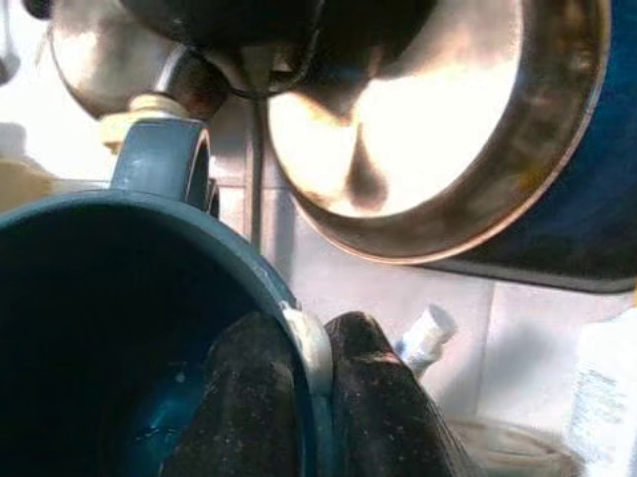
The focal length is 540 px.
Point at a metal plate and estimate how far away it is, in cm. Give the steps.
Pixel: (411, 162)
Endpoints: (271, 131), (583, 131)
Span in the image = 583 - 271 = 312 px
True span ≈ 23.4 cm
Distance = focal length × true span / span in the image = 540 × 23.4 / 312 = 40.5 cm
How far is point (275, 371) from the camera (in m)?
0.07
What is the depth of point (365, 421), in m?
0.07
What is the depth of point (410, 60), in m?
0.38
